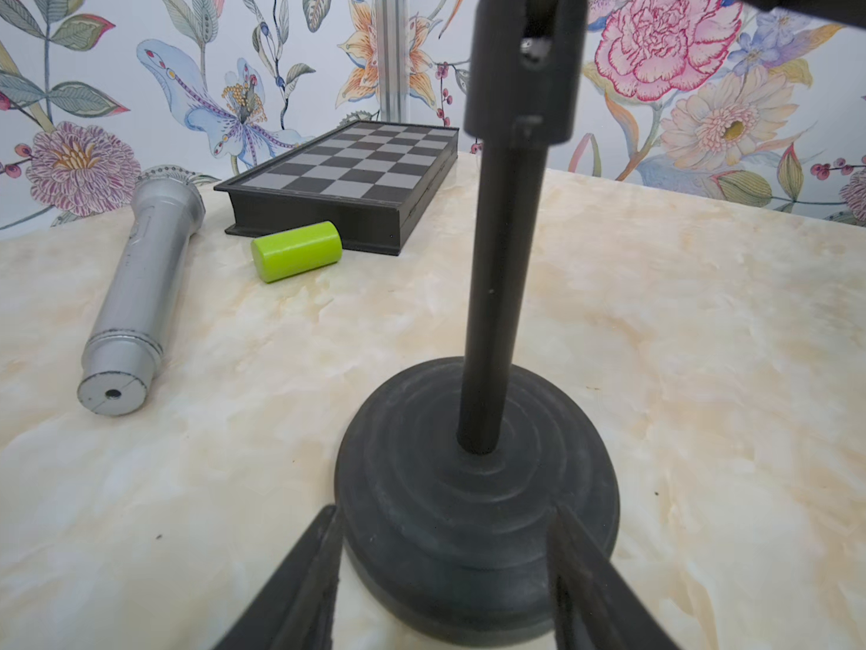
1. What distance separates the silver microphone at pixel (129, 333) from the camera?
I'd estimate 19.1 cm.
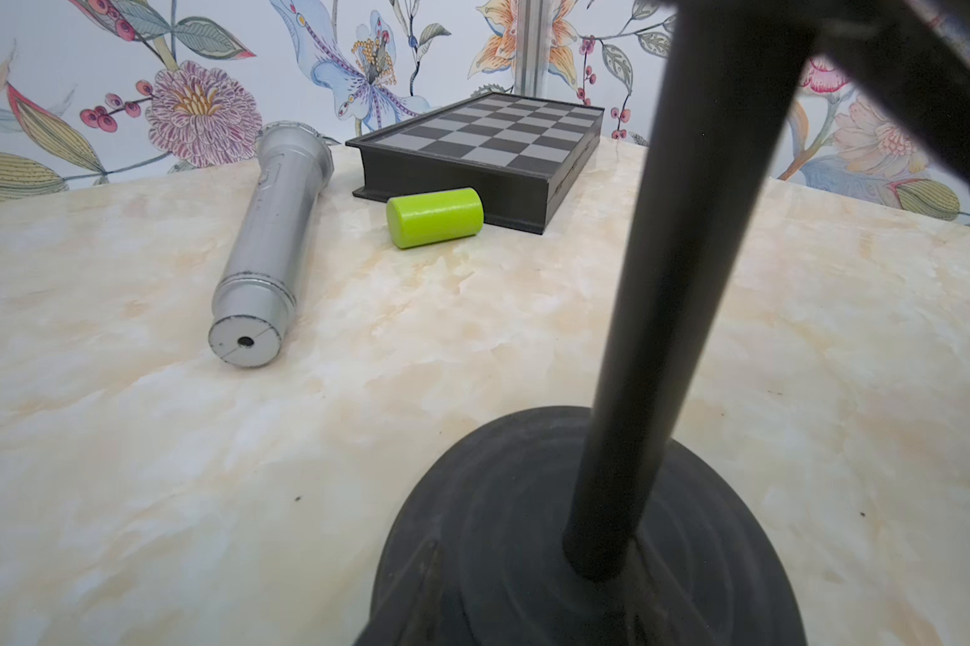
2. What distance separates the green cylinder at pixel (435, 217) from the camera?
I'd estimate 27.0 cm.
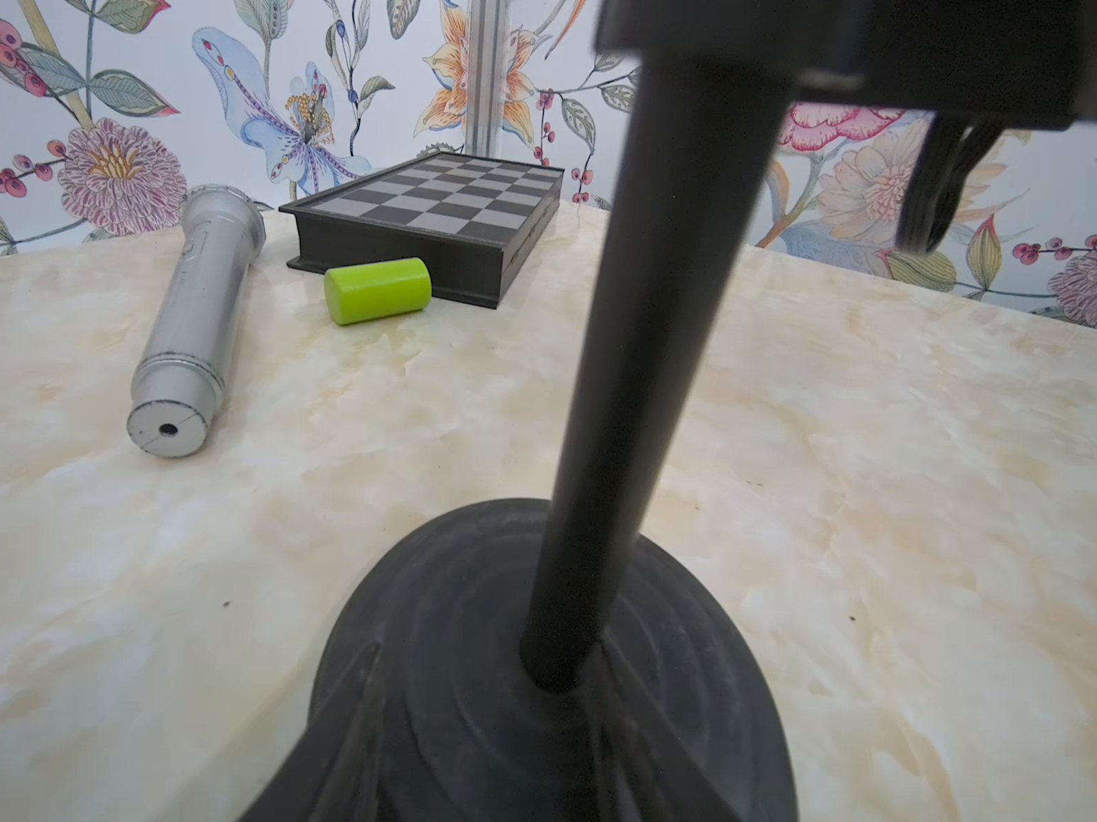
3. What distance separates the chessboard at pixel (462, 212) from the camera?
I'd estimate 35.2 cm.
